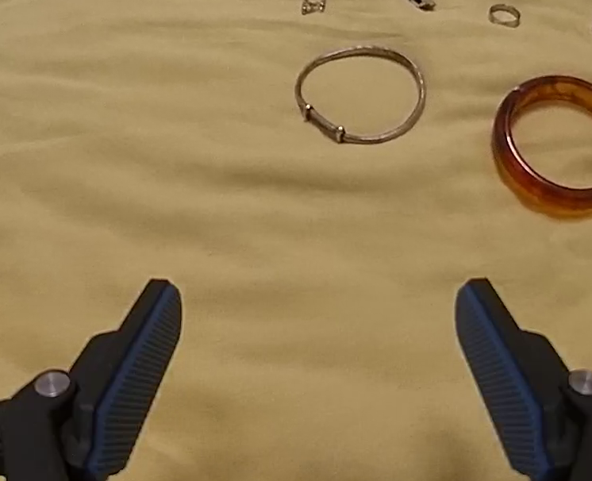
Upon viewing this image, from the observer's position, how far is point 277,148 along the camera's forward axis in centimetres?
23.7

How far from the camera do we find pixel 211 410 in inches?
7.20

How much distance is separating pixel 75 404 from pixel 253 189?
164mm

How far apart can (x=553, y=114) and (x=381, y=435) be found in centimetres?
17.4

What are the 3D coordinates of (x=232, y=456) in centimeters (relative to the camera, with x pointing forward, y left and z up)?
(17.3, 2.4, -8.4)

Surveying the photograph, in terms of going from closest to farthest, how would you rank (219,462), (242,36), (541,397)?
(541,397) → (219,462) → (242,36)

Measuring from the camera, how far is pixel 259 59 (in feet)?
0.87

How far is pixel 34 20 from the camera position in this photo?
0.33m

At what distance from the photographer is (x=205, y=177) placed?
0.23 m

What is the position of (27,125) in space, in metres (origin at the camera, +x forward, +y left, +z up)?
(0.270, 0.172, 0.066)

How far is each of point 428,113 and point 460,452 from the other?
0.532 ft

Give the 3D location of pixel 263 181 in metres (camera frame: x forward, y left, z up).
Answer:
(0.231, 0.016, 0.028)

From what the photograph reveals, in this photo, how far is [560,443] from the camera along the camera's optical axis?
0.219 feet

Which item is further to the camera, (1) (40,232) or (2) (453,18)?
(2) (453,18)

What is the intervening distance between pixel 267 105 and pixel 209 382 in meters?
0.14

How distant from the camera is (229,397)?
0.18 m

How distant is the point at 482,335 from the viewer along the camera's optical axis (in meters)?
0.10

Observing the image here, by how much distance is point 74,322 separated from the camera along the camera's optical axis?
0.21 metres

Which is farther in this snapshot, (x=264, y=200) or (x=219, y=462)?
(x=264, y=200)

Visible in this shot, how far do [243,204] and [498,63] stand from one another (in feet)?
0.52

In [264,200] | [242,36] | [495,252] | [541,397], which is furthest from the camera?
[242,36]

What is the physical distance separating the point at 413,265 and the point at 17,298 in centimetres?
19.2

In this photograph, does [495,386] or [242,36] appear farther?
[242,36]
